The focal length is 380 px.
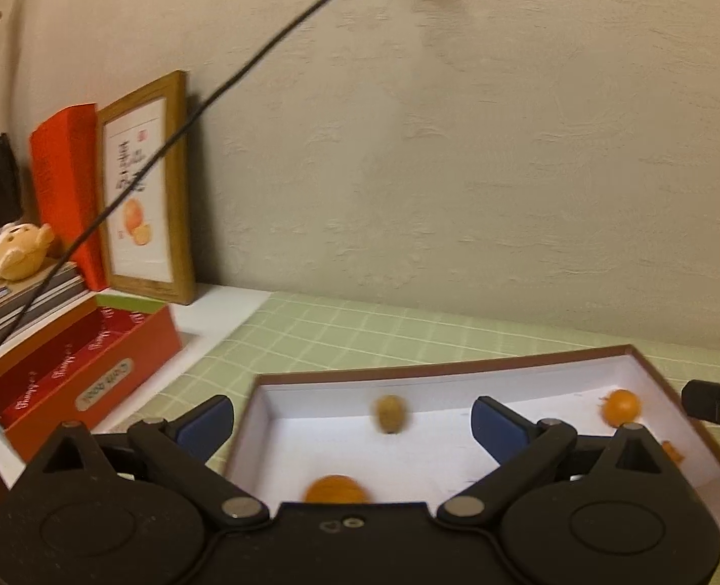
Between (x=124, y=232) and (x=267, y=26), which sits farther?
(x=124, y=232)

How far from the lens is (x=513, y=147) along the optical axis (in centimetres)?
36.1

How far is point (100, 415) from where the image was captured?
0.288m

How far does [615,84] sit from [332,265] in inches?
16.67

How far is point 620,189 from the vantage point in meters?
0.329

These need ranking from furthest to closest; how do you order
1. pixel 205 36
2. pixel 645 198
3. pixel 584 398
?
pixel 205 36 > pixel 645 198 > pixel 584 398

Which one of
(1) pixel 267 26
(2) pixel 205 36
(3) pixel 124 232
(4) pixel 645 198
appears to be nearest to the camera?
(4) pixel 645 198

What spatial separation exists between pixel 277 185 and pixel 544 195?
338mm

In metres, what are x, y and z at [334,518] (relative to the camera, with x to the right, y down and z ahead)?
(-0.004, 0.039, 0.057)

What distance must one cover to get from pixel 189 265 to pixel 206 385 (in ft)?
0.804

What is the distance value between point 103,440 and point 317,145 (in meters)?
0.429

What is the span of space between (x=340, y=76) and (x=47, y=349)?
1.657 feet

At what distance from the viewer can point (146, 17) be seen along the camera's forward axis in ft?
1.461

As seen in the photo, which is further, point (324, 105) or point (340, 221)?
point (340, 221)

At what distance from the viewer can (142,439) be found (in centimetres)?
7.8

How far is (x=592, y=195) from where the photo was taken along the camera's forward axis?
34.6 centimetres

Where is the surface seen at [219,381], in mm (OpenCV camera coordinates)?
(-139, 86, 345)

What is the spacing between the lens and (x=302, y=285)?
0.540 meters

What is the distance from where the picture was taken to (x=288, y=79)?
0.421 metres

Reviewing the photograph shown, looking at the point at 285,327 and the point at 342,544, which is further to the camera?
the point at 285,327

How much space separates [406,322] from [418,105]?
0.248 meters

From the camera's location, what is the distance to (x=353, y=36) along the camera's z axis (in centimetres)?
36.9

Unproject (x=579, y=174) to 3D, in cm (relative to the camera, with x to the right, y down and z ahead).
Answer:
(23.6, -13.0, 34.4)
